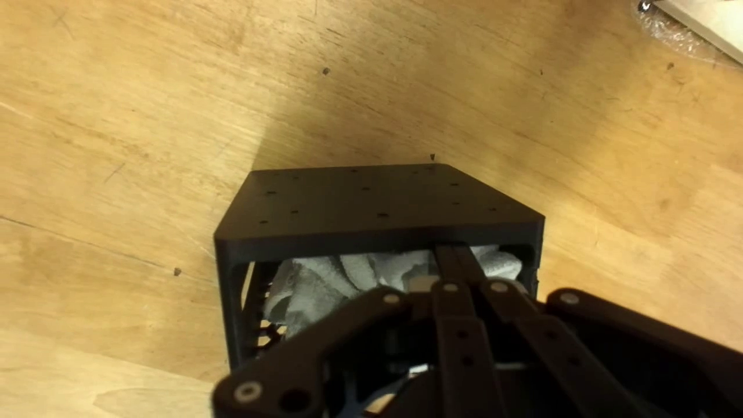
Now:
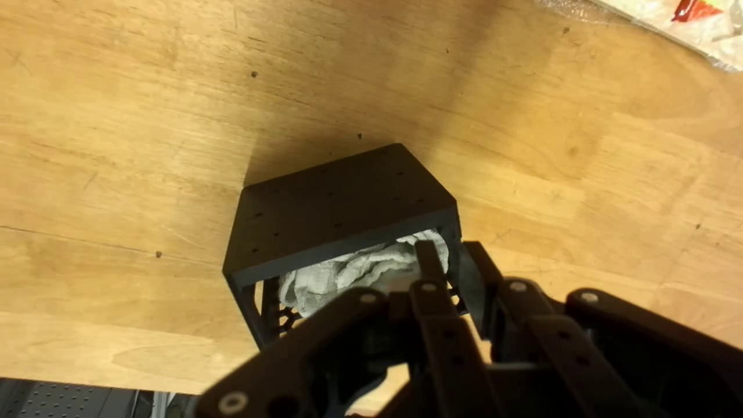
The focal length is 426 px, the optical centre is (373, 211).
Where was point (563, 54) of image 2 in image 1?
[664, 91]
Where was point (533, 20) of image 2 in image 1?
[637, 50]
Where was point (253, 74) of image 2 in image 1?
[325, 71]
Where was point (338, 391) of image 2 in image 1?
on the gripper
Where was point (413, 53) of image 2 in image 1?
[504, 70]
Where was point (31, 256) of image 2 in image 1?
[24, 257]
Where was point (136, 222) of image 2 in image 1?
[158, 228]
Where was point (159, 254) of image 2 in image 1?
[178, 272]
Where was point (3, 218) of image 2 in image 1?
[1, 206]
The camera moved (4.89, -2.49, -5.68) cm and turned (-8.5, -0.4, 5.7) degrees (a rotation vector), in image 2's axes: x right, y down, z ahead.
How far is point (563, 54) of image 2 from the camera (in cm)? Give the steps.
Same point in image 1: (664, 91)
Lens distortion: small
With the camera's turn undone = (664, 91) rotated by (8.5, 0.4, -5.7) degrees = (669, -13)
Shift in x = 669 - 563 = 106 px
Pixels from centre = 669 - 373 = 296 px
Depth = (focal length * move right - pixels from centre * move ahead) / shift = (426 * 4.89 - 296 * (-5.68)) / 106 = (2083.14 - (-1681.28)) / 106 = 3764.42 / 106 = 35.5 cm
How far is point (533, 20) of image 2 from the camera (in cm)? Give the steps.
Same point in image 1: (637, 50)
Lens distortion: small
With the camera's turn undone = (637, 50) rotated by (8.5, 0.4, -5.7) degrees = (640, -57)
Shift in x = 640 - 533 = 107 px
Pixels from centre = 640 - 373 = 267 px
Depth = (focal length * move right - pixels from centre * move ahead) / shift = (426 * 4.89 - 267 * (-5.68)) / 107 = (2083.14 - (-1516.56)) / 107 = 3599.7 / 107 = 33.6 cm
